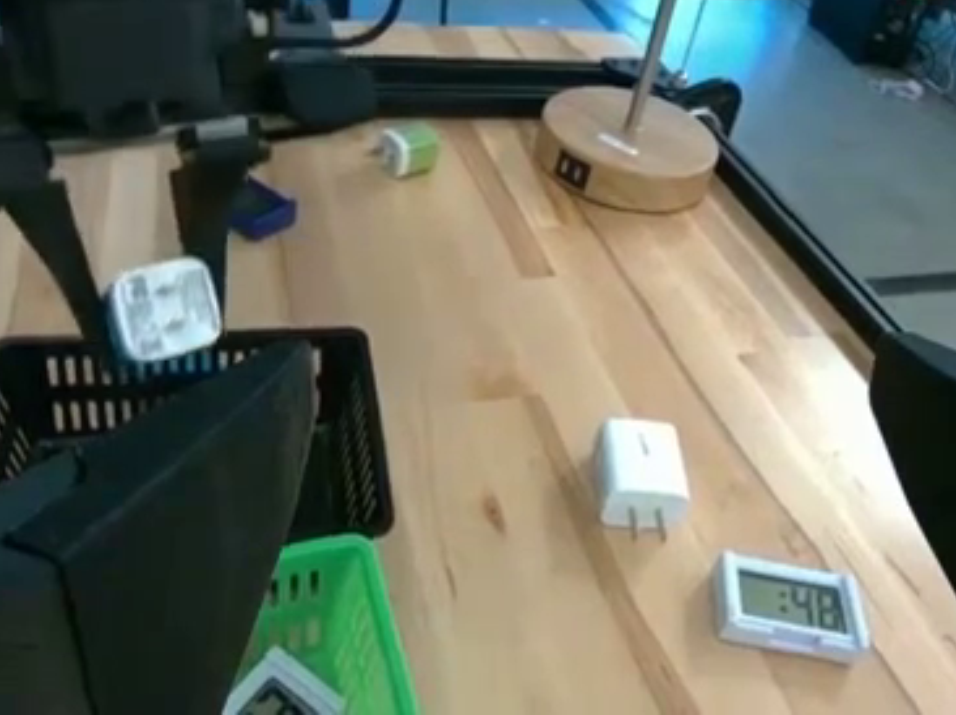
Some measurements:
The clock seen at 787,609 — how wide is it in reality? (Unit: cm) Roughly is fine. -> I'd say 4 cm.
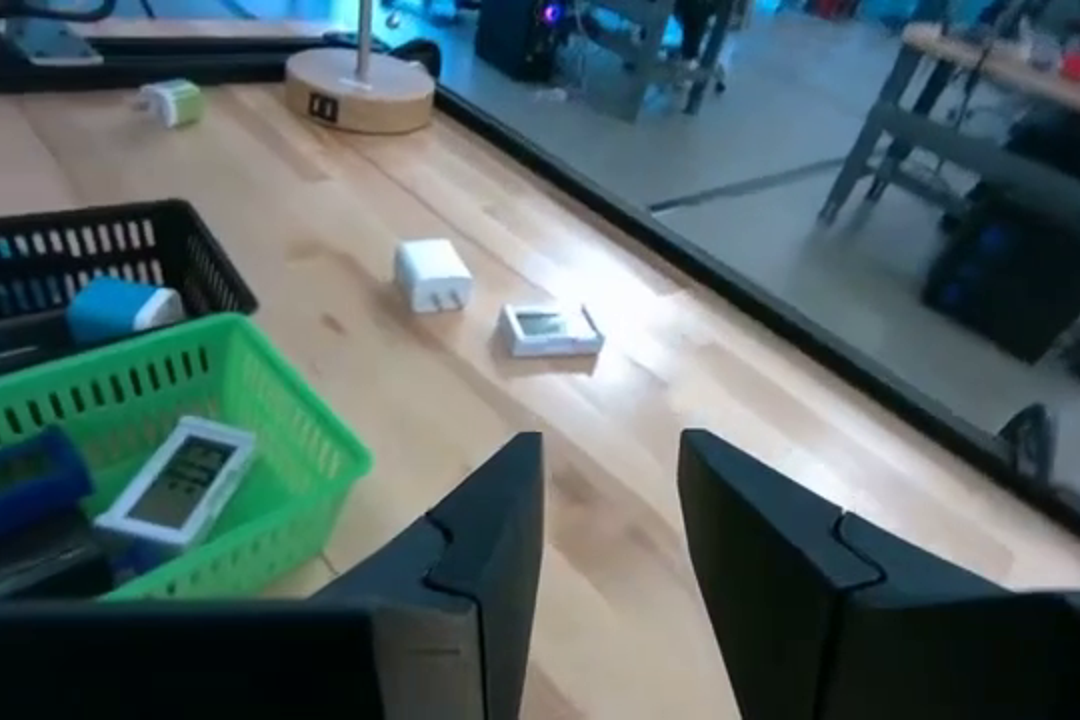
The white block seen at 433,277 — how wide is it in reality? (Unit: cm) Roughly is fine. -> I'd say 5 cm.
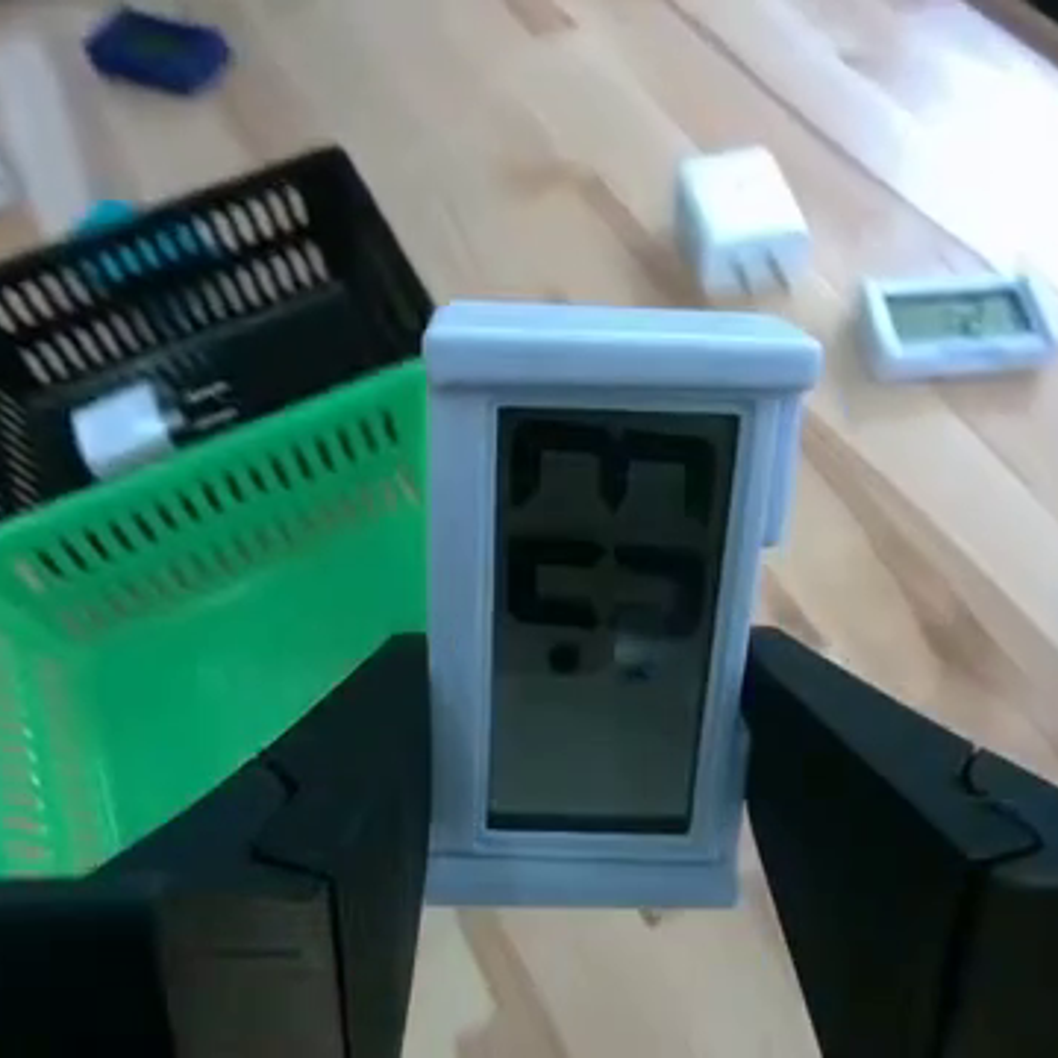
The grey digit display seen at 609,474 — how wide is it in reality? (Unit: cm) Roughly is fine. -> I'd say 2 cm.
